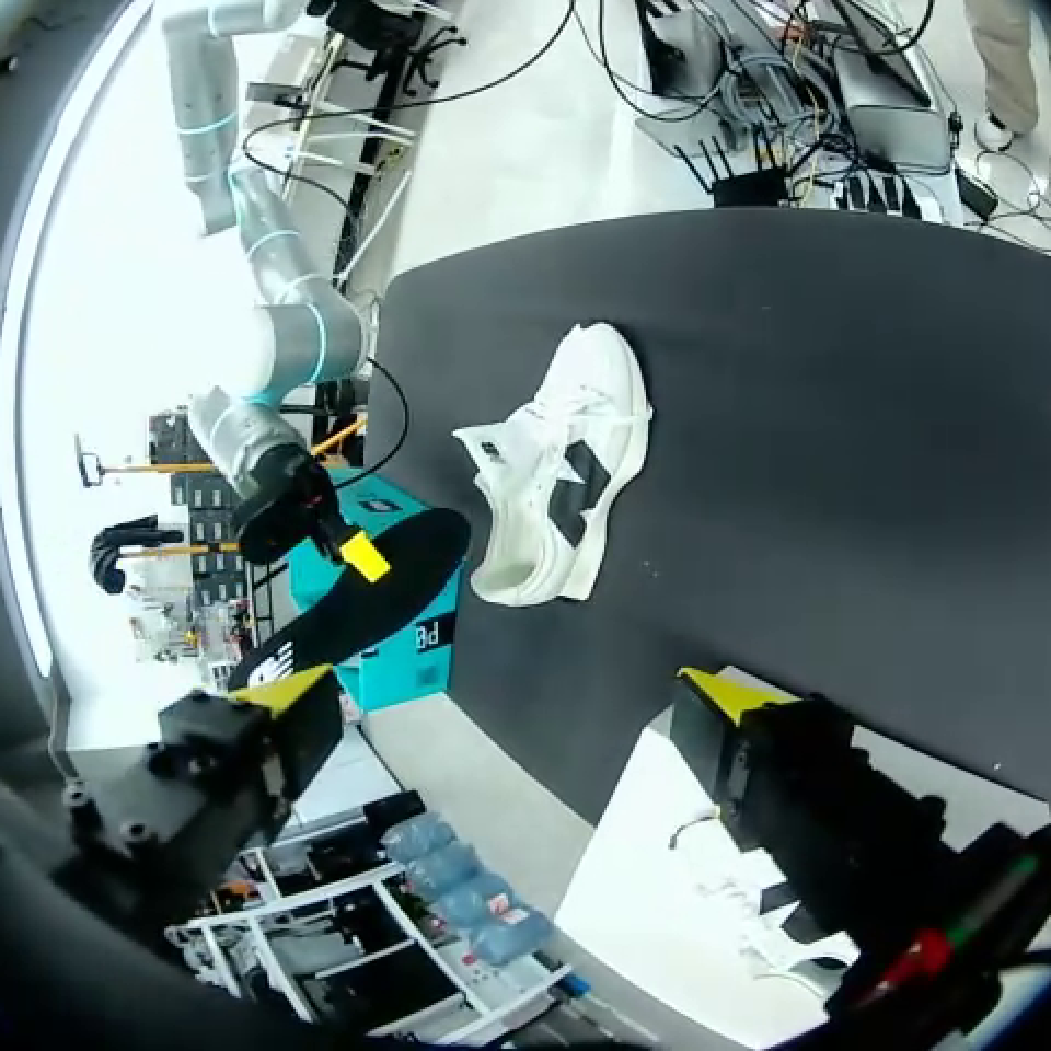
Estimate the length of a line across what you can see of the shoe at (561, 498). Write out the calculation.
Physical span ≈ 23.2 cm
Endpoints: (547, 374), (573, 598)
Span in the image = sqrt((573 - 547)^2 + (598 - 374)^2) = 226 px
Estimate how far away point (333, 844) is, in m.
2.252
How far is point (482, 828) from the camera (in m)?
2.085
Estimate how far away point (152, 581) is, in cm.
262.2
